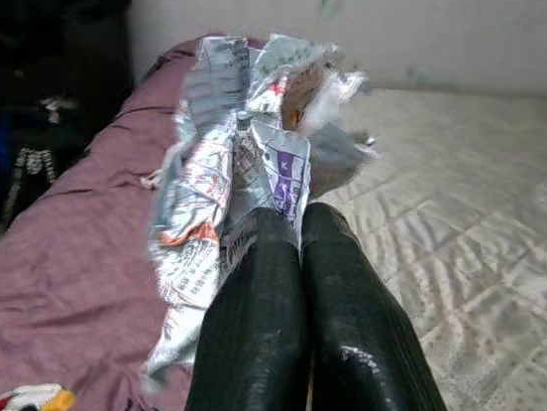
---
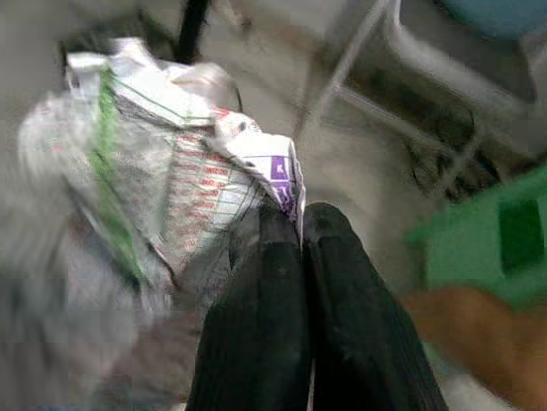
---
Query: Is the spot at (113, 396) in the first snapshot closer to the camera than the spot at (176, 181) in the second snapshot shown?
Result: no
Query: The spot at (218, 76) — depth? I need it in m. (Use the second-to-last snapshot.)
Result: 0.133 metres
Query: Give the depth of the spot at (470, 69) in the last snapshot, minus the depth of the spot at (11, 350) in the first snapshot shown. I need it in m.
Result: 0.343 metres
